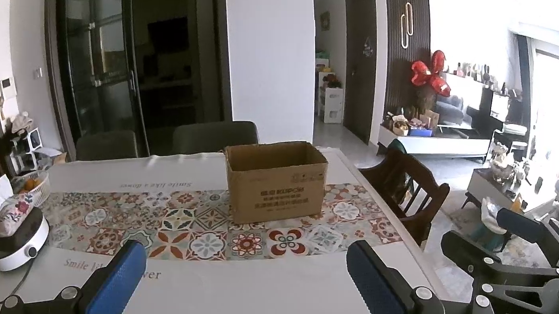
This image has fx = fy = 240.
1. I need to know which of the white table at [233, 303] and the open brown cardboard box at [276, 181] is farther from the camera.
the open brown cardboard box
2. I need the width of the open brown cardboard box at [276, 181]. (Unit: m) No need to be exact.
0.23 m
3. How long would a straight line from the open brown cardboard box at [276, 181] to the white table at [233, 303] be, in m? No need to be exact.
0.28 m
